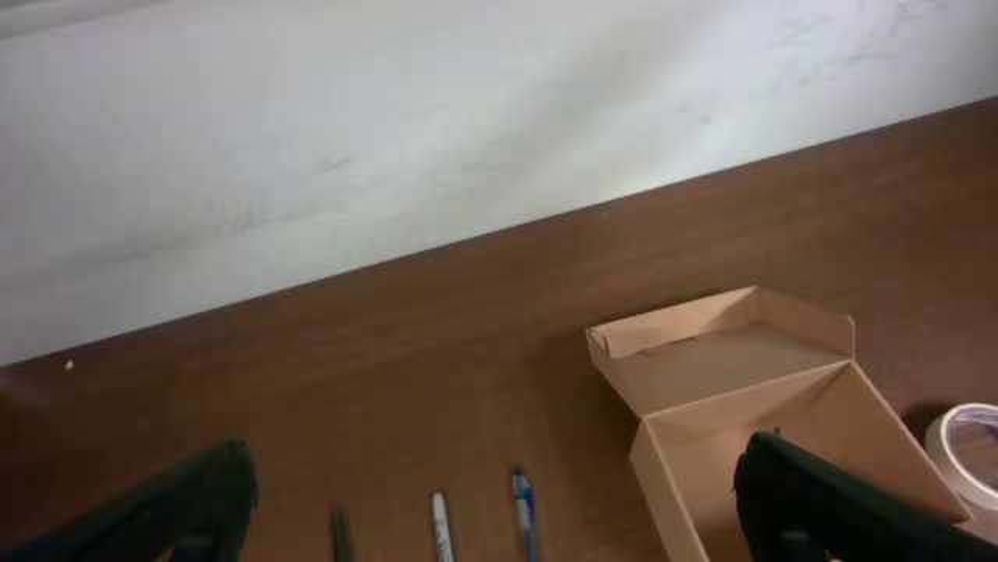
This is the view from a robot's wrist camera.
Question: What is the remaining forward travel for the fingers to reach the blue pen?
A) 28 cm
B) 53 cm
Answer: A) 28 cm

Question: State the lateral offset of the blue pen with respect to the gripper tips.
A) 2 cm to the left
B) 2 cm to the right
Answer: B) 2 cm to the right

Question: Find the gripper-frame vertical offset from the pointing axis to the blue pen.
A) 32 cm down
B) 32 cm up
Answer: A) 32 cm down

